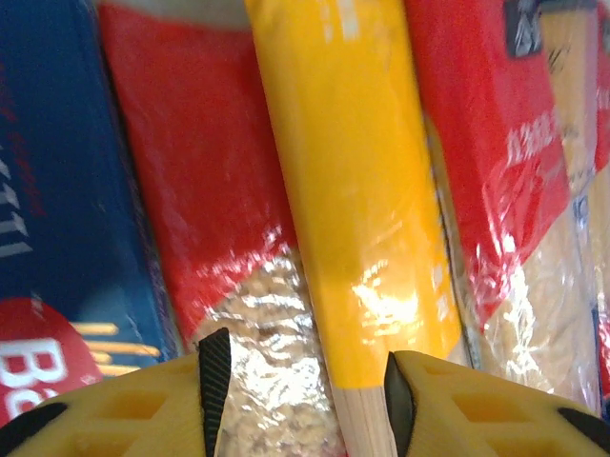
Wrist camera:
Question: Determine the displacement, expressed in the gripper frame, that brings the fingertips to the yellow bag seen at (353, 189). Roughly is fine.
Answer: 1 centimetre to the right / 2 centimetres up / 4 centimetres forward.

Question: How far does the narrow red bag seen at (191, 171) lie from the point of view of this shot? Roughly is fine.
Answer: 12 centimetres.

Question: Is the gripper's aim off the dark-blue box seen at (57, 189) by no more than 3 centimetres? True or false?
Answer: False.

Question: Based on this wrist cam shot, is the narrow red bag seen at (191, 171) left of where the TCP is now? True or false?
Answer: True.

Question: Robot, how far forward along the gripper's axis is the dark-blue box from your fingertips? Roughly is fine.
Answer: 3 centimetres.

